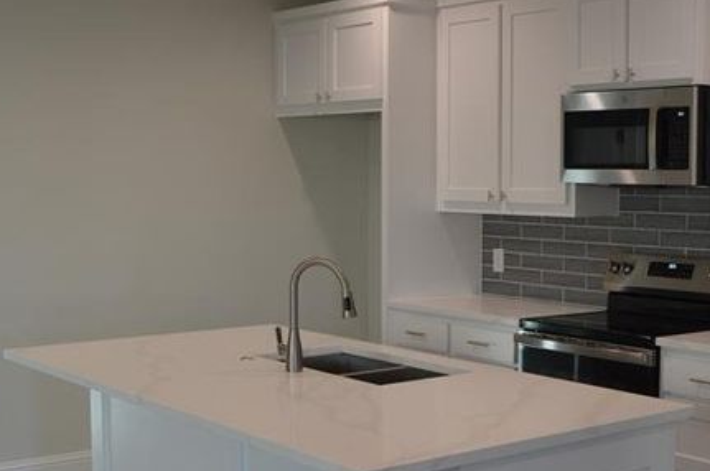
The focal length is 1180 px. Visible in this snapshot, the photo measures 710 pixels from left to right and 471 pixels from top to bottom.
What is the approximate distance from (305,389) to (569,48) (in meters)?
2.23

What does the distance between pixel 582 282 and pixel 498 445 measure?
9.45 feet

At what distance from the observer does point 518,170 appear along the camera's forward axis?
17.2 ft

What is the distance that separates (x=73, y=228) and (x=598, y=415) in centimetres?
348

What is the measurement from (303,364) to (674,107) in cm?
172

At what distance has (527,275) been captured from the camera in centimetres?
570

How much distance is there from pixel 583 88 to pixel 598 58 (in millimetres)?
144

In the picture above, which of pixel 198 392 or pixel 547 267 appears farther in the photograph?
pixel 547 267

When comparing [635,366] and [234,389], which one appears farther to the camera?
[635,366]

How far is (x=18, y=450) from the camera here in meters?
5.61

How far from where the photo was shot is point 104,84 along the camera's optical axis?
228 inches

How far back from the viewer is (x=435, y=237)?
574cm

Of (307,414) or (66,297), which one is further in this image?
(66,297)

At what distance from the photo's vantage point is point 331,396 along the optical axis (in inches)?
126

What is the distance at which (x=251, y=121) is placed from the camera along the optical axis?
20.5ft

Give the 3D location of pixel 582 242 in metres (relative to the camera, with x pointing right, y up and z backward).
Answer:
(1.05, -0.03, -5.38)

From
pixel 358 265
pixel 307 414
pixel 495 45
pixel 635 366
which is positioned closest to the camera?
pixel 307 414

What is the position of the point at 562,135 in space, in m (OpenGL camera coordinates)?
(0.87, 0.42, -4.90)

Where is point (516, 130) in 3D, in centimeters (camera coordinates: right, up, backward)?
(72, 47, -523)

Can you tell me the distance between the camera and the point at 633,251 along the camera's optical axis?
509 centimetres

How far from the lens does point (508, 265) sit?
229 inches

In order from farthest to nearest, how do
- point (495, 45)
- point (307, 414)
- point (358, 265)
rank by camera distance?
point (358, 265)
point (495, 45)
point (307, 414)

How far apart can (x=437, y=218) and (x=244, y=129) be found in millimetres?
1193
